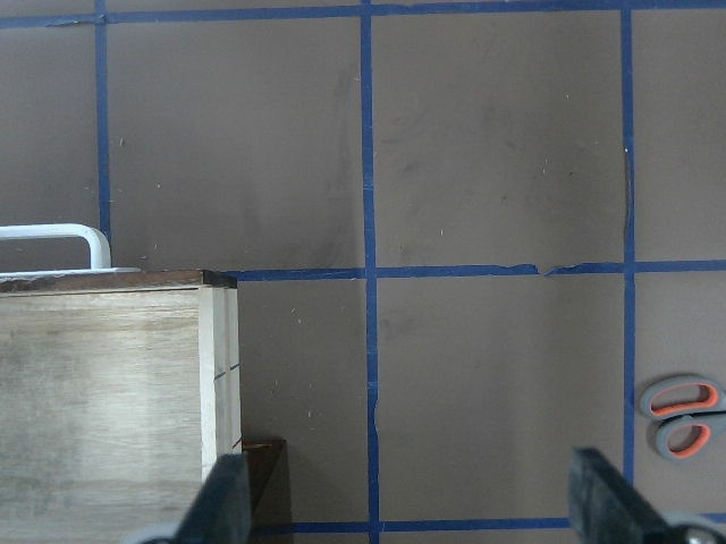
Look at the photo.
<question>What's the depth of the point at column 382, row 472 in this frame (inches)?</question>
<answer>19.4 in</answer>
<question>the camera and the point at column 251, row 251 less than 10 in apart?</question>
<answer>no</answer>
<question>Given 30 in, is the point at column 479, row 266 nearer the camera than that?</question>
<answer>yes</answer>
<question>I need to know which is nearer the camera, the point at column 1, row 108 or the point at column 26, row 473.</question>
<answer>the point at column 26, row 473</answer>
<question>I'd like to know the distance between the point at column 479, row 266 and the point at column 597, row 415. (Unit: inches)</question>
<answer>7.0 in</answer>
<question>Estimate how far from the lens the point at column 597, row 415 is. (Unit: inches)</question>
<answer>19.3 in</answer>
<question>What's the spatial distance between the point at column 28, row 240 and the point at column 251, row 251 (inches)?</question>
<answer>8.1 in</answer>
